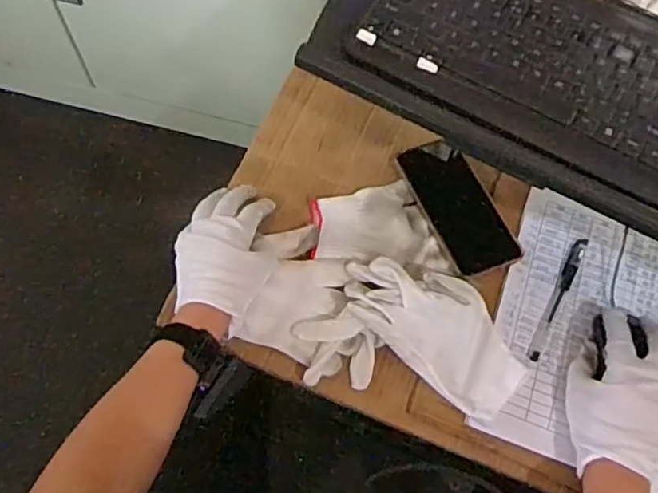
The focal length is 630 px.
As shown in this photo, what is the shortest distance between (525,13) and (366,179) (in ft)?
0.82

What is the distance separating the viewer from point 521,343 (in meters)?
0.63

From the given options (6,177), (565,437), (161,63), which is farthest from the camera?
(6,177)

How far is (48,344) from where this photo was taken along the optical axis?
4.217ft

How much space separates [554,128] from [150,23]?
32.34 inches

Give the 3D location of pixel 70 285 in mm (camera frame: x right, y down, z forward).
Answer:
(-555, 83, 1333)

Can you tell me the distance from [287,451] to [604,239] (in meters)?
0.40

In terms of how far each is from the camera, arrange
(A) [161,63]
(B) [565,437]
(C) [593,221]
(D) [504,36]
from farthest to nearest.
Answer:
(A) [161,63] > (C) [593,221] > (B) [565,437] > (D) [504,36]

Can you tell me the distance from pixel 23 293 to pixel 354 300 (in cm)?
93.7

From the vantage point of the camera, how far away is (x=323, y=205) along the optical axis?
0.68 meters

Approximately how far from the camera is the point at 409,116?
53.8 centimetres

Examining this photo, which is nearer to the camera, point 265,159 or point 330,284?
point 330,284

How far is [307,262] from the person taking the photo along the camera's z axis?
65.5 cm

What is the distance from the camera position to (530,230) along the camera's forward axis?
68.3cm

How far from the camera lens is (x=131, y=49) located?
1.15 m

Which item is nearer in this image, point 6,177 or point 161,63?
point 161,63

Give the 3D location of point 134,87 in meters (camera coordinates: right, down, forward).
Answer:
(-0.380, -0.312, 1.219)

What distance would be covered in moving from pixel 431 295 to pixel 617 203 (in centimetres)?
18.5

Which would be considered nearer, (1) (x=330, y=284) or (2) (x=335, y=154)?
(1) (x=330, y=284)

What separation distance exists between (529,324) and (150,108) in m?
0.91

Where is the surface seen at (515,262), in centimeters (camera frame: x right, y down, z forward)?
(19.5, 1.7, 66.7)

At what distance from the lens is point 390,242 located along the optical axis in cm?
67.5

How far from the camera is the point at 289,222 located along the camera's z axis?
0.69m
